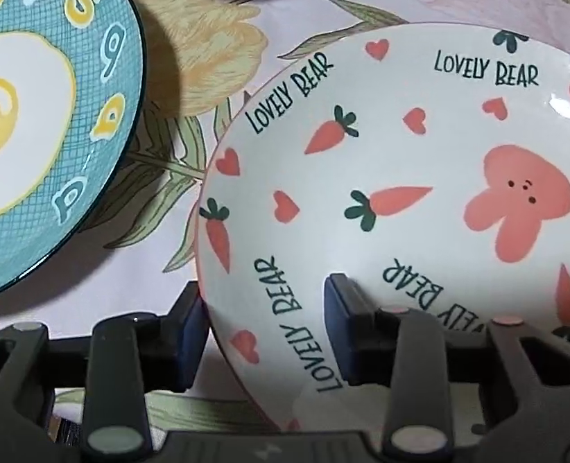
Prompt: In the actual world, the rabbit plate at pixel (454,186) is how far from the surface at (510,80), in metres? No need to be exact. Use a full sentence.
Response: The 3D distance between the rabbit plate at pixel (454,186) and the surface at (510,80) comes to 0.06 meters.

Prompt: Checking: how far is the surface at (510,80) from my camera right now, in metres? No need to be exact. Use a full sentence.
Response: The depth of the surface at (510,80) is 0.20 meters.

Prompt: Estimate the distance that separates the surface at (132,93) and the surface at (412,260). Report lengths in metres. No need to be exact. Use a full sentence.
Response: The actual distance between the surface at (132,93) and the surface at (412,260) is close to 0.13 meters.

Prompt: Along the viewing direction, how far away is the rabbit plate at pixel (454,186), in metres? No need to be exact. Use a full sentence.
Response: Seen from the camera, the rabbit plate at pixel (454,186) lies at a depth of 0.19 meters.

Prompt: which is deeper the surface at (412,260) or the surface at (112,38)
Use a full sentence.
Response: Checking the surface at (412,260) against the surface at (112,38), the farther from the camera turns out to be the surface at (112,38).

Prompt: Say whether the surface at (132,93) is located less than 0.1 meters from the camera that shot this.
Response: no

